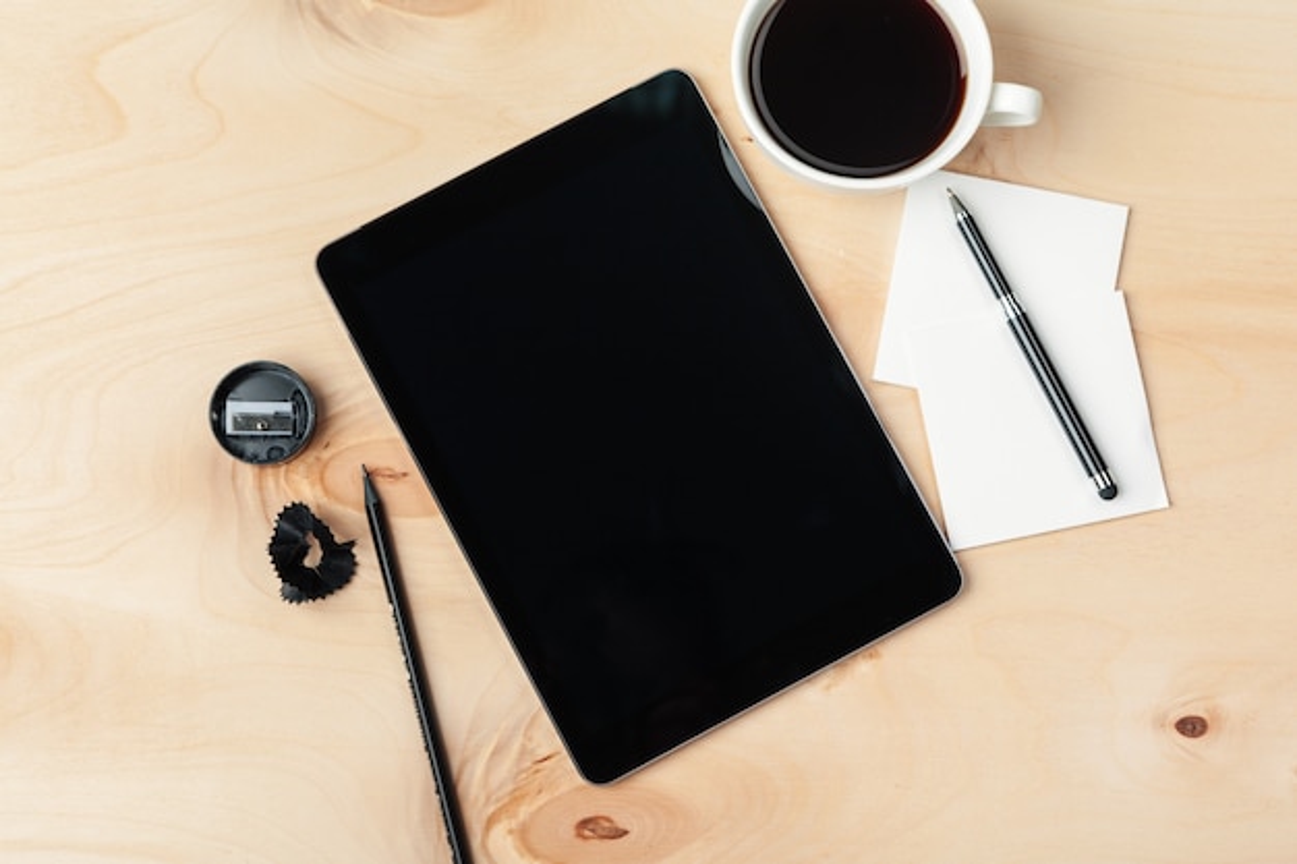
From this vantage point, how far off is the digital tablet? Round it.
26 inches
In this picture, how far from the camera is the black ballpoint pen at pixel (x=1036, y=355)? Round it.
27 inches
What's the distance between the black ballpoint pen at pixel (x=1036, y=355) and the digital tablet at pixel (x=635, y=425)? Round it.
7 inches
